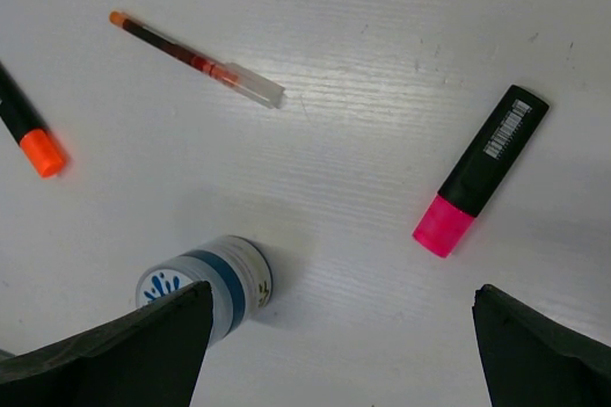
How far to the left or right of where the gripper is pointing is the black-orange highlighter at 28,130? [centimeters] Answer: Maybe 26.7 centimeters left.
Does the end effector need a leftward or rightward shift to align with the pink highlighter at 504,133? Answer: Right for the pink highlighter at 504,133.
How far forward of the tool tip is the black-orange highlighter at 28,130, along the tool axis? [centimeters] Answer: Close to 22.0 centimeters.
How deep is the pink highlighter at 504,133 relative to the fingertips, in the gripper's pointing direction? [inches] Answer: Still 4.8 inches.
